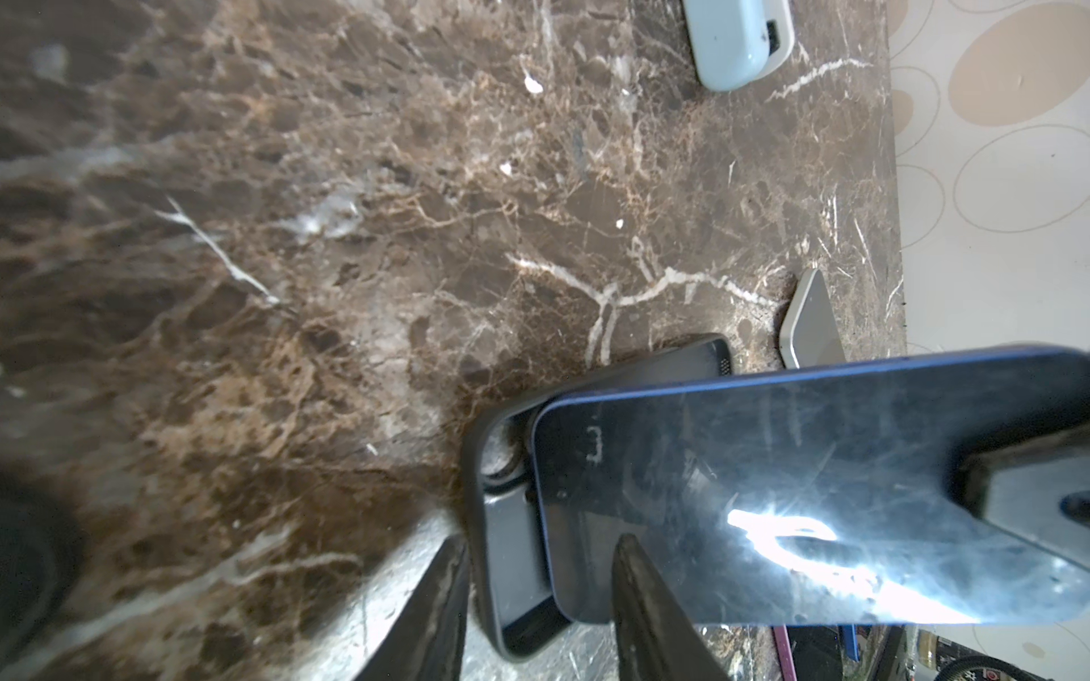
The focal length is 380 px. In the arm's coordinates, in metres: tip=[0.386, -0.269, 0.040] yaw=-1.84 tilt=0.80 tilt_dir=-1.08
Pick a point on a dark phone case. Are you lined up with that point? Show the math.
Dark phone case: at (524, 620)
Going straight down, the gripper lands at: (491, 530)
Gap right in the picture ≈ 0.016 m
Gap up in the picture ≈ -0.033 m
Picture right, in the arm's axes = (cos(yaw), sin(yaw)) = (cos(-1.84), sin(-1.84)) = (-0.266, -0.964)
Picture up, in the arm's axes = (-sin(yaw), cos(yaw)) = (0.964, -0.266)
Move = gap right · picture right + gap up · picture up = 0.016 · (-0.266, -0.964) + (-0.033) · (0.964, -0.266) = (-0.036, -0.007) m
New position = tip + move = (0.386, -0.269) + (-0.036, -0.007) = (0.350, -0.276) m
Distance to move = √((-0.036)² + (-0.007)²) = 0.037 m
Lined up (within 0.02 m)? 0.037 ≥ 0.02, so no
